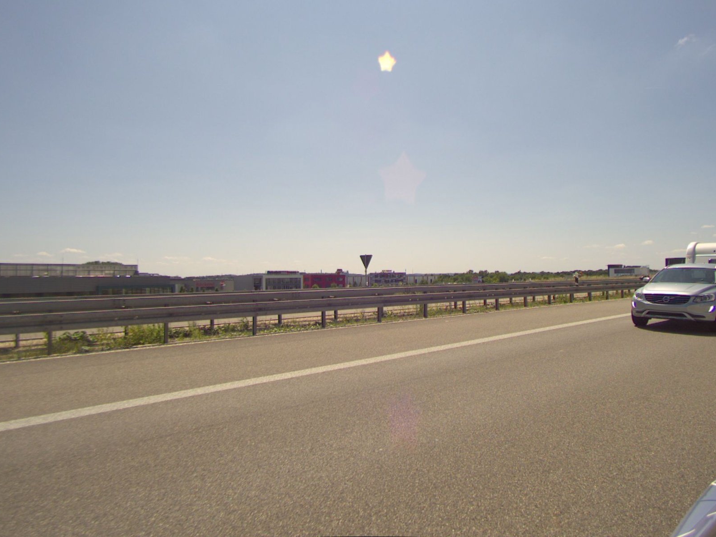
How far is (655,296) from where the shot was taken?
432 inches

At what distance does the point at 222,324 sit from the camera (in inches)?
487

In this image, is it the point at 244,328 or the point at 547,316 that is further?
the point at 547,316

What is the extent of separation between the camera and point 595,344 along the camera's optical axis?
8498 mm

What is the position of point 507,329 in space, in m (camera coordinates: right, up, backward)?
(3.59, -1.41, -10.58)

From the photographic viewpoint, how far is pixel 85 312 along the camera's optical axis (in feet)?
33.7

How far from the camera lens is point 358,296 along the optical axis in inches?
597

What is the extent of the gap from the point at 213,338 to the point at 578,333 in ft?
26.7

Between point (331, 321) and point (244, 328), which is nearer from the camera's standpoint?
point (244, 328)

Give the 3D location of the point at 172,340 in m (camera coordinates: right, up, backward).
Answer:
(-3.94, -1.48, -9.56)

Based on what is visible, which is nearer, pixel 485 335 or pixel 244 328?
pixel 485 335

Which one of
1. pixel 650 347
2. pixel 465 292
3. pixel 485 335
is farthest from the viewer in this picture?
pixel 465 292

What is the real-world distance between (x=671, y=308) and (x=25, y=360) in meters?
13.4

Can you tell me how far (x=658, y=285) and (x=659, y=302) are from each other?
0.87 meters

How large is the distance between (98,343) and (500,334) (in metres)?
8.78

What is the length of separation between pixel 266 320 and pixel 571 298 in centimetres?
1556

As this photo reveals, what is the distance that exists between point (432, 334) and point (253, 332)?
14.1 feet

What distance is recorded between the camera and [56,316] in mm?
8055

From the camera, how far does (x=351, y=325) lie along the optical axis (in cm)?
1161

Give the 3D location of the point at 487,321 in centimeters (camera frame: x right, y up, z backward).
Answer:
(358, -140, -1221)

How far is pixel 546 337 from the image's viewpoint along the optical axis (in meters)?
9.36

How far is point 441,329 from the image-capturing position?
35.1 ft

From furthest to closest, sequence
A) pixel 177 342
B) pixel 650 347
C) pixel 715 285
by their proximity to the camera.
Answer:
pixel 715 285
pixel 177 342
pixel 650 347
